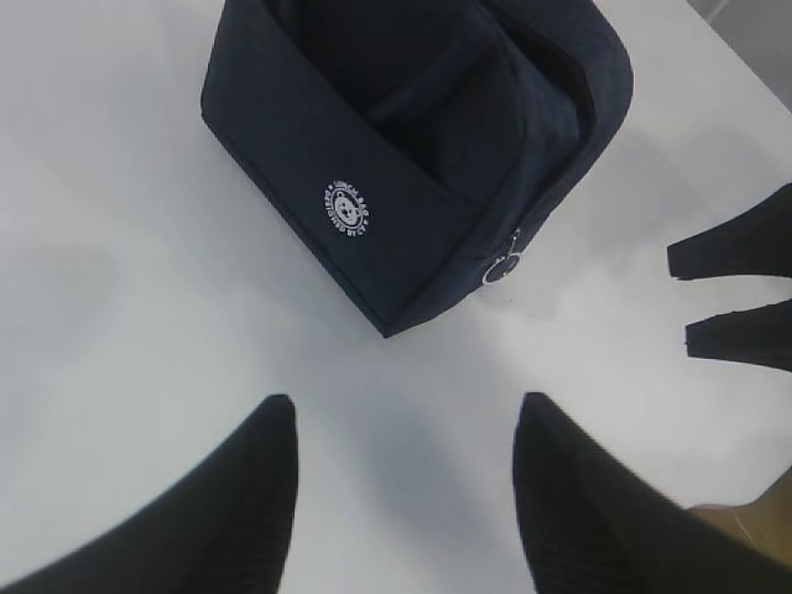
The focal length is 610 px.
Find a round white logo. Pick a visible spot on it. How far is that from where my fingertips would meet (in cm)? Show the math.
Where the fingertips would meet: pixel (407, 437), depth ≈ 12.0 cm
Round white logo: pixel (349, 210), depth ≈ 34.3 cm
Ahead = object depth − fingertip depth = 34.3 − 12.0 = 22.3 cm
Right of the fingertips ≈ -2.9 cm
Down from the fingertips ≈ -6.9 cm
Straight-line distance = √(ahead² + right² + down²) = √(22.3² + (-2.9)² + (-6.9)²) = 23.5 cm
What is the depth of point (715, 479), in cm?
41.9
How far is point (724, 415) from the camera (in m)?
0.444
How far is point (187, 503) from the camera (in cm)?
8.0
